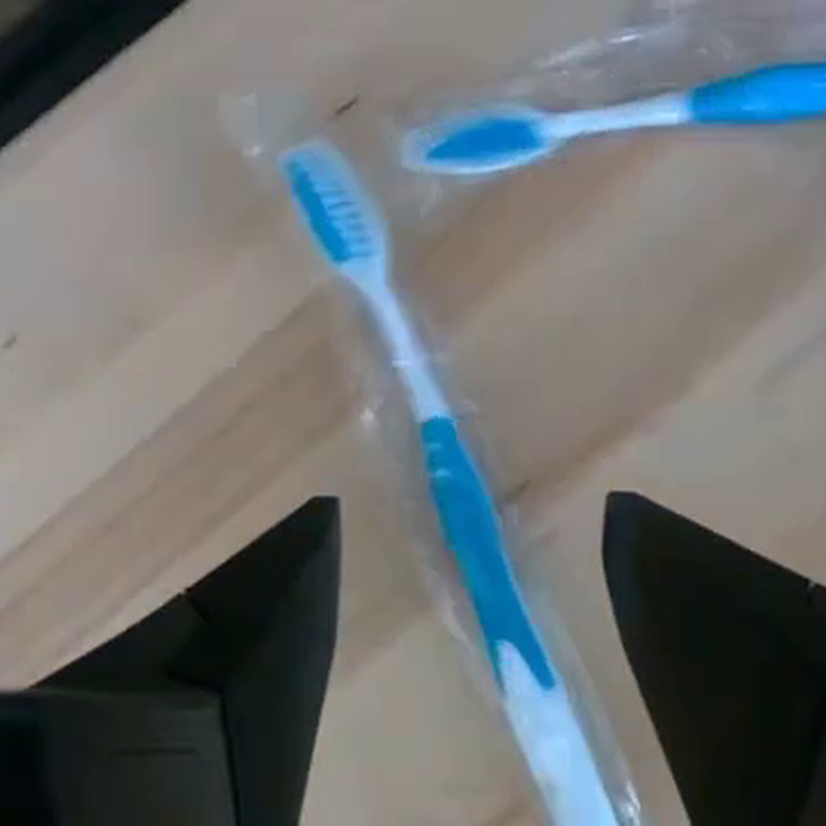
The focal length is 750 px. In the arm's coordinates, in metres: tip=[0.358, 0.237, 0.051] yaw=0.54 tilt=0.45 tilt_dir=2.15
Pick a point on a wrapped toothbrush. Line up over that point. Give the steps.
Wrapped toothbrush: pixel (443, 469)
Where the gripper would land: (471, 514)
Offset right in the picture ≈ -0.006 m
Offset up in the picture ≈ 0.009 m
Picture right, in the arm's axes = (cos(yaw), sin(yaw)) = (cos(0.54), sin(0.54)) = (0.858, 0.514)
Picture up, in the arm's axes = (-sin(yaw), cos(yaw)) = (-0.514, 0.858)
Move = offset right × picture right + offset up × picture up = -0.006 × (0.858, 0.514) + 0.009 × (-0.514, 0.858) = (-0.010, 0.005) m
Target = tip + move = (0.358, 0.237) + (-0.010, 0.005) = (0.348, 0.242) m
Distance to move = √((-0.010)² + 0.005²) = 0.011 m
Lined up before the move (within 0.02 m)? 0.011 < 0.02, so yes
